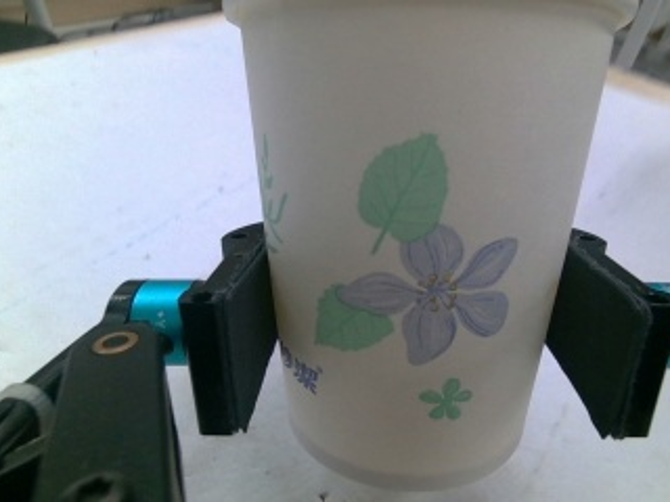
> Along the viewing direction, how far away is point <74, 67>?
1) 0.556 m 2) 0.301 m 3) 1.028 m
2) 0.301 m
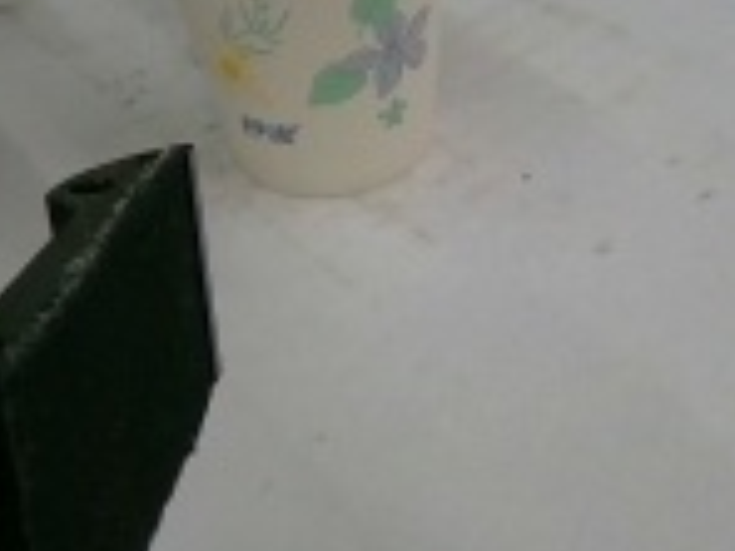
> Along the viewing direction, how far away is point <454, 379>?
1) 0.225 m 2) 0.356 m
1) 0.225 m
